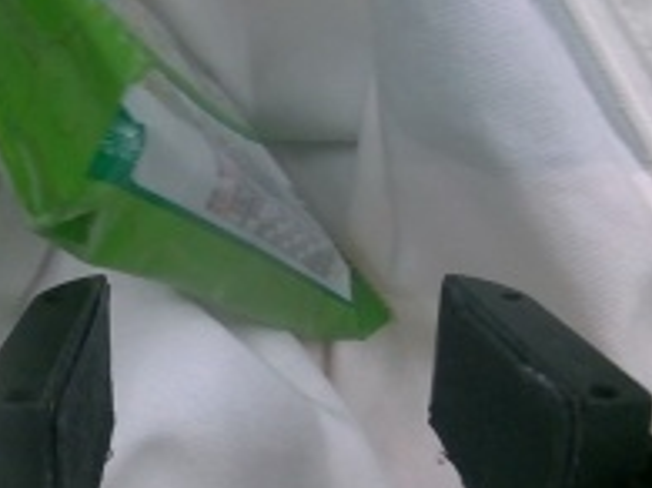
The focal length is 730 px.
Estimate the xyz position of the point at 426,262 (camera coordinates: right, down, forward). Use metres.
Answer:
(0.024, 0.005, 0.190)

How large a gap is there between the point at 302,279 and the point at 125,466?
61 millimetres

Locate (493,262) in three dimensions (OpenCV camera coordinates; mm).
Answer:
(37, 4, 174)

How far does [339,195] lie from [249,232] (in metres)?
0.11

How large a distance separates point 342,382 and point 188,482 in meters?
0.07

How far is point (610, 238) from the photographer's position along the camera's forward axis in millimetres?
157

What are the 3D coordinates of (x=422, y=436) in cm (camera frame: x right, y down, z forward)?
(2.3, 4.7, 17.9)

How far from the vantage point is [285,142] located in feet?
0.77

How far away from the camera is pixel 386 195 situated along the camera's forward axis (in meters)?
0.20

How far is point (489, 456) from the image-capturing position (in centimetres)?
8.9

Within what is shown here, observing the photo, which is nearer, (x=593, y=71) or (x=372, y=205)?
(x=593, y=71)

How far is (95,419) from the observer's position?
0.08 meters

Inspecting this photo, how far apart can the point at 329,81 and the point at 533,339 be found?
0.519ft

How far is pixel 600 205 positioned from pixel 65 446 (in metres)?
0.12

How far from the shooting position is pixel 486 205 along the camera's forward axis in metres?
0.17

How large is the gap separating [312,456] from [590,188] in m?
0.08

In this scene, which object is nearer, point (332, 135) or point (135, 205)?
point (135, 205)

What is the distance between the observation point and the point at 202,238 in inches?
4.45

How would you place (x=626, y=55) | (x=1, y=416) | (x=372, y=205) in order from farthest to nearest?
(x=372, y=205)
(x=626, y=55)
(x=1, y=416)

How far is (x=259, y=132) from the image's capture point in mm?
227

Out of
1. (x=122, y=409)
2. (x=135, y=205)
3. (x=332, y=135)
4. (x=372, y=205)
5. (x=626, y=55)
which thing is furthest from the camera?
(x=332, y=135)

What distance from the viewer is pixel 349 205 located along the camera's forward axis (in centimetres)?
22.8

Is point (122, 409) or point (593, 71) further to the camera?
point (593, 71)
